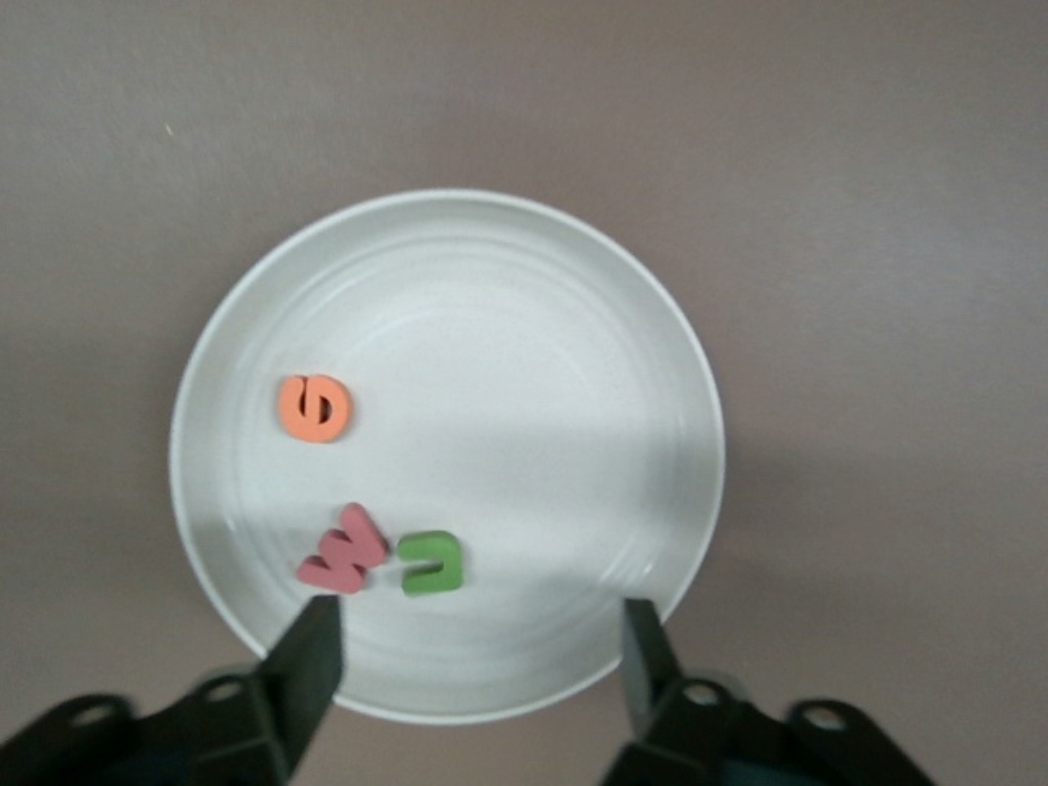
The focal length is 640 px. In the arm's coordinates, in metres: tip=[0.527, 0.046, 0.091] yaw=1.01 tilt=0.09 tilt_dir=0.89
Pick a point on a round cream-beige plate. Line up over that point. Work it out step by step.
Round cream-beige plate: pixel (541, 328)
Where the gripper would land: (477, 517)
Gap right in the picture ≈ 0.026 m
Gap up in the picture ≈ 0.075 m
Picture right, in the arm's axes = (cos(yaw), sin(yaw)) = (cos(1.01), sin(1.01)) = (0.532, 0.847)
Picture up, in the arm's axes = (-sin(yaw), cos(yaw)) = (-0.847, 0.532)
Move = gap right × picture right + gap up × picture up = 0.026 × (0.532, 0.847) + 0.075 × (-0.847, 0.532) = (-0.050, 0.062) m
Target = tip + move = (0.527, 0.046) + (-0.050, 0.062) = (0.477, 0.108) m
Distance to move = √((-0.050)² + 0.062²) = 0.080 m
Already lined up (within 0.02 m)? 0.080 ≥ 0.02, so no
